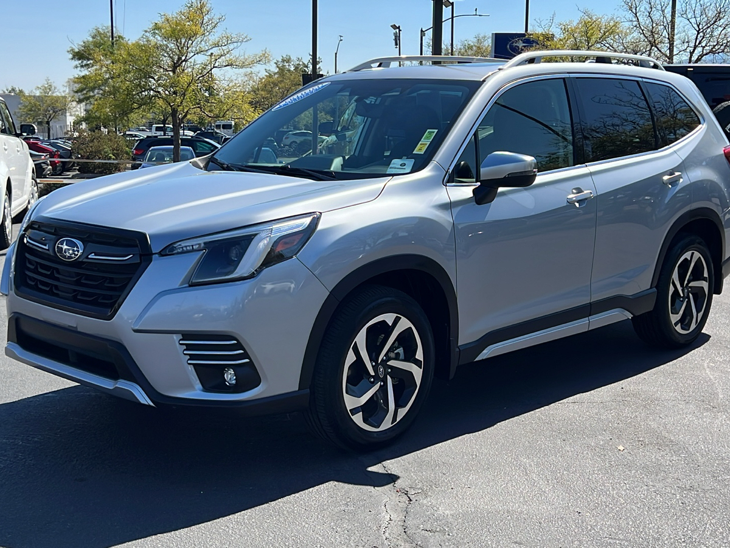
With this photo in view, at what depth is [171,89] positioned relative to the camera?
87.0ft

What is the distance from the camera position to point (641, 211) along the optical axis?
5406mm

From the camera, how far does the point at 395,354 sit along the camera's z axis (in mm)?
4195

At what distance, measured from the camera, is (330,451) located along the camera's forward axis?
422 cm

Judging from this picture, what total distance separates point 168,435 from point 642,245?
9.94 ft

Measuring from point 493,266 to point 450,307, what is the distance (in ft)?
1.16

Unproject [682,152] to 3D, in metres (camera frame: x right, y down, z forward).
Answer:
(2.06, -0.79, 5.82)

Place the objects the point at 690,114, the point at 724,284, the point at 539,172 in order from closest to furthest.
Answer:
the point at 539,172 → the point at 690,114 → the point at 724,284

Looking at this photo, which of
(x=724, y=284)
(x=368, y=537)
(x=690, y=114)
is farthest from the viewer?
(x=724, y=284)

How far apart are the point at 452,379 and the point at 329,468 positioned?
4.93 ft

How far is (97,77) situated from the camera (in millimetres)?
32742

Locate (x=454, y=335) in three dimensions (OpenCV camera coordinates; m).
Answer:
(0.44, 0.30, 4.42)

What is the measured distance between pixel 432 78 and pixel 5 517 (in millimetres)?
3089

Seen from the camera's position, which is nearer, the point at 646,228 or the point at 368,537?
the point at 368,537

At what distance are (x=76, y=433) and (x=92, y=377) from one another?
2.37ft

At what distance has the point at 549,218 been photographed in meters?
4.79

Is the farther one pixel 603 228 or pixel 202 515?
pixel 603 228

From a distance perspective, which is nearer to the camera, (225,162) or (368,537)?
(368,537)

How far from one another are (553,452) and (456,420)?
614 millimetres

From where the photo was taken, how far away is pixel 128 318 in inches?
142

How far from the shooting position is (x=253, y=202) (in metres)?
3.89

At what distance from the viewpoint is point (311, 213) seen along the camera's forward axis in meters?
3.83

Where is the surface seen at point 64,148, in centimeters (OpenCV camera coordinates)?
(-1392, -582, 4107)
